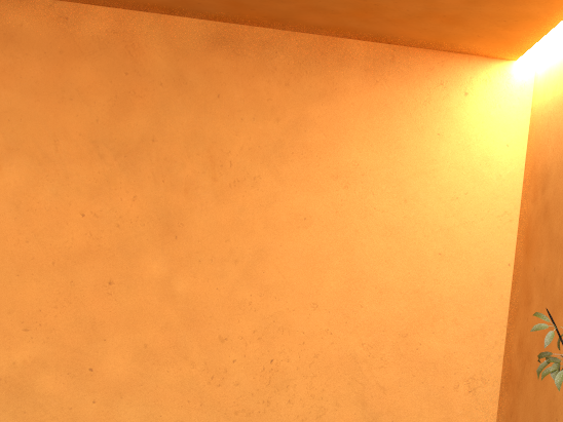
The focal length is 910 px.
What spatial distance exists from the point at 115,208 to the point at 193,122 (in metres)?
0.70

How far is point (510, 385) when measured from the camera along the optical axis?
5.22 meters

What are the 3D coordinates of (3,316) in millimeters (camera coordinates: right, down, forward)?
(-1646, 628, 5490)

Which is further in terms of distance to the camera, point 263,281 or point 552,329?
point 263,281

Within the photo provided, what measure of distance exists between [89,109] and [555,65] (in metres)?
2.75

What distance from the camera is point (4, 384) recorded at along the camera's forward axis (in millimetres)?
5470

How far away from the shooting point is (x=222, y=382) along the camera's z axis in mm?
5460

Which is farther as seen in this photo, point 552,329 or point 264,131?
point 264,131

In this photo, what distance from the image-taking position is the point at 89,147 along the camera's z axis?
5541mm

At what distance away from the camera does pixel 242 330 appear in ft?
18.0

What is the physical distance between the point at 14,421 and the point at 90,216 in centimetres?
129

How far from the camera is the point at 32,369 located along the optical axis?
5474 millimetres

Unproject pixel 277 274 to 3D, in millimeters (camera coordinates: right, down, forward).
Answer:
(-20, 384, 5495)

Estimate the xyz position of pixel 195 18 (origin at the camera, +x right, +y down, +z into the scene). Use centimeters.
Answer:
(-52, -117, 558)

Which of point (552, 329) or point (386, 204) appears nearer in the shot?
point (552, 329)

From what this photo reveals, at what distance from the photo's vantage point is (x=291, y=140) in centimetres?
554

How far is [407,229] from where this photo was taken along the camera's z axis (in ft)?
18.0

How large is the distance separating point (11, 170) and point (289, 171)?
166cm

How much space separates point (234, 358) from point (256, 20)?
202cm

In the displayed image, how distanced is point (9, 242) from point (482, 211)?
2848mm

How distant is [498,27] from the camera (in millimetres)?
4884
